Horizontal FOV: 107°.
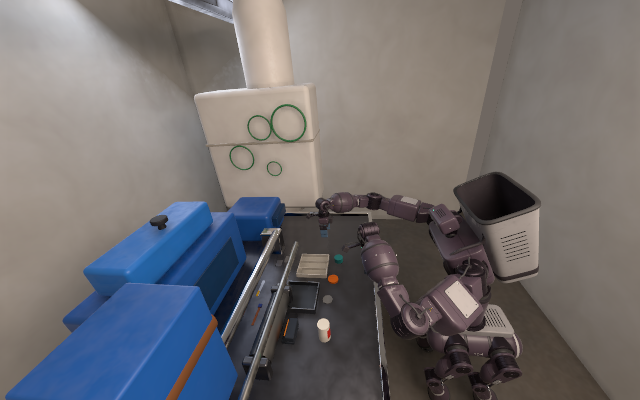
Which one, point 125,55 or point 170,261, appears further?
point 125,55

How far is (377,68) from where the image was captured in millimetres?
2571

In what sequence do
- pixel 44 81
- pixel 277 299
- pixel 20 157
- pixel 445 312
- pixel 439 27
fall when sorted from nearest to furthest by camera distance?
pixel 445 312, pixel 277 299, pixel 20 157, pixel 44 81, pixel 439 27

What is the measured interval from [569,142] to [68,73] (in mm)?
3617

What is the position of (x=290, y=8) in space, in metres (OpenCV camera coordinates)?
(-0.297, -1.931, 2.425)

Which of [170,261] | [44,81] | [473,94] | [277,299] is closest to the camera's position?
[170,261]

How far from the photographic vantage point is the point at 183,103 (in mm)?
2815

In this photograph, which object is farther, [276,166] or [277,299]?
[276,166]

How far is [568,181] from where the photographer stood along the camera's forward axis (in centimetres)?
176.0

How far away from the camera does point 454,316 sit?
79.2 centimetres

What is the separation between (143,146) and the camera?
2.283m

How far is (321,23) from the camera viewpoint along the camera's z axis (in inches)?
96.44

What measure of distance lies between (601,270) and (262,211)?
7.326 ft

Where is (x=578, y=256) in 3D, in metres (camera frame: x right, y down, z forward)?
(1.812, 0.396, 1.685)

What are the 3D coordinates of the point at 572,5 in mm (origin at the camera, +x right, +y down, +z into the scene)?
(1802, -1388, 1716)

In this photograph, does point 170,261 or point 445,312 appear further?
point 170,261

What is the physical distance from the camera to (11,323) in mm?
1405

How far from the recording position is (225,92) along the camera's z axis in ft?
5.838

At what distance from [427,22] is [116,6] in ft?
9.133

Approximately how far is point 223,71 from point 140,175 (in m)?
1.481

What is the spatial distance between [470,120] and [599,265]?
1745mm

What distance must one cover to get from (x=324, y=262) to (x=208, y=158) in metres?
2.539

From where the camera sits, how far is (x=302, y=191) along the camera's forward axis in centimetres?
206.7
